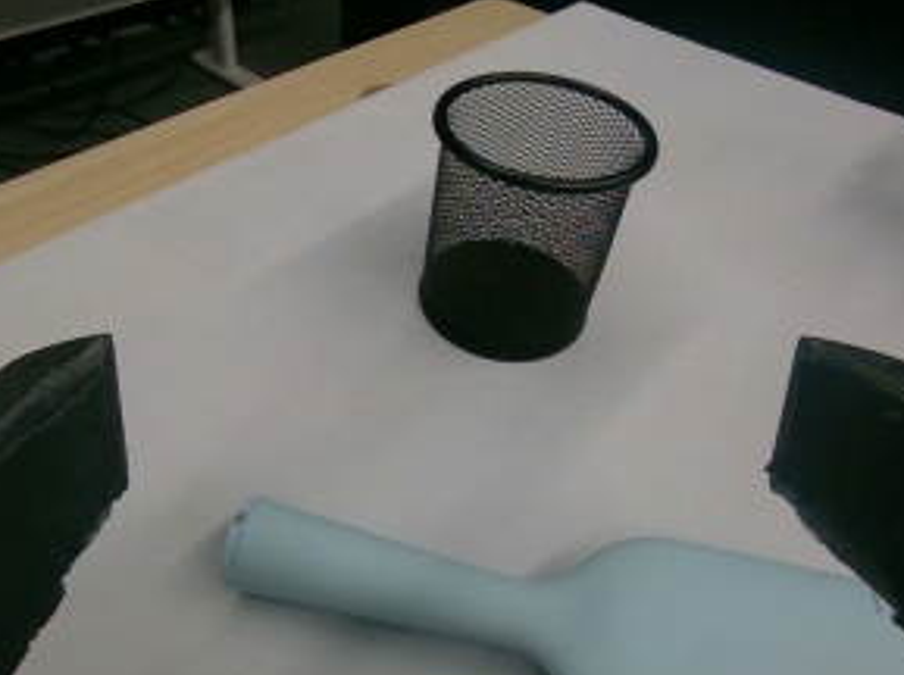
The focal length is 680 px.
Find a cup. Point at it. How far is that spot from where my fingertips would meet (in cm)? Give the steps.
Where the fingertips would meet: pixel (449, 354), depth ≈ 11.2 cm
Cup: pixel (552, 148), depth ≈ 31.6 cm
Ahead = object depth − fingertip depth = 31.6 − 11.2 = 20.4 cm
Right of the fingertips ≈ 6.8 cm
Down from the fingertips ≈ -8.4 cm
Straight-line distance = √(ahead² + right² + down²) = √(20.4² + 6.8² + (-8.4)²) = 23.1 cm
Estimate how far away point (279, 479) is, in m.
0.261
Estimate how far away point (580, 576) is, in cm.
20.7
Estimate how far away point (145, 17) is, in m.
2.037
